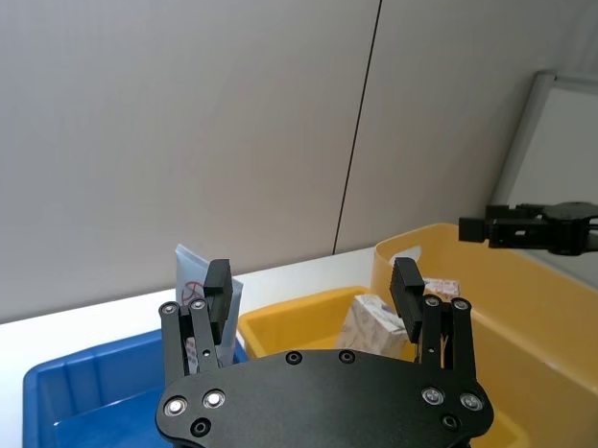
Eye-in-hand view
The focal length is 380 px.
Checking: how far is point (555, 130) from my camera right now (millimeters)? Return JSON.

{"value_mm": 732}

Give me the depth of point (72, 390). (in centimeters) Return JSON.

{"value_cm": 34.6}

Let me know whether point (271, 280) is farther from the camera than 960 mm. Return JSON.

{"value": false}

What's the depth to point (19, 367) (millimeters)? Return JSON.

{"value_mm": 398}

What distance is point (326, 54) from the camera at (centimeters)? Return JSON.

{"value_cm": 49.6}

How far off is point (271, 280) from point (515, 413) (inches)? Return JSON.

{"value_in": 14.8}

